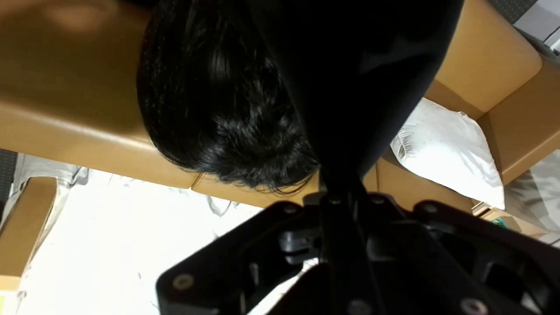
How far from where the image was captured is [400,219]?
11.3cm

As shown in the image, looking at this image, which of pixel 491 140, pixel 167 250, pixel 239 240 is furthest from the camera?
pixel 491 140

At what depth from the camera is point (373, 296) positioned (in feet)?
0.235

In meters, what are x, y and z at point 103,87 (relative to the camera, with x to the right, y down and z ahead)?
(-0.358, -0.142, 0.642)

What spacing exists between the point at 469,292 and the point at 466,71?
1.361 metres

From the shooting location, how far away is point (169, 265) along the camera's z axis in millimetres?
1285

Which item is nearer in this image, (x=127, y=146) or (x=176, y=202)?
(x=127, y=146)

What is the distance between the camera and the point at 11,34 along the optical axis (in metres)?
0.576

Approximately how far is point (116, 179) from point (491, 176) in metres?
1.326

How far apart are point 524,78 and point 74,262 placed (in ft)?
6.106

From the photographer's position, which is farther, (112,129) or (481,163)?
(481,163)

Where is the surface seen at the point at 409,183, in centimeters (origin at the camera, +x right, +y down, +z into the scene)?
(47.1, 9.5, 118.7)

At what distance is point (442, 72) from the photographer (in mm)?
1185

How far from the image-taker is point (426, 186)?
1245mm

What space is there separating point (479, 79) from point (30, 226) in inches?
59.73

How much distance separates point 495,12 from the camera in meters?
1.128

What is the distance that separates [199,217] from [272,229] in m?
1.104

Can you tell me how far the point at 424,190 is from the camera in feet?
4.029

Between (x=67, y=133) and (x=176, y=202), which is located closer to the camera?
(x=67, y=133)

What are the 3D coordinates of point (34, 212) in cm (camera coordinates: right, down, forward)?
(-57.7, 12.7, 74.7)

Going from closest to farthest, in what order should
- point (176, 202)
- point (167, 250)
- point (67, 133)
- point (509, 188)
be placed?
1. point (67, 133)
2. point (176, 202)
3. point (167, 250)
4. point (509, 188)

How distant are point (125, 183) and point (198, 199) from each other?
0.237 m

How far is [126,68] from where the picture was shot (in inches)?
26.93
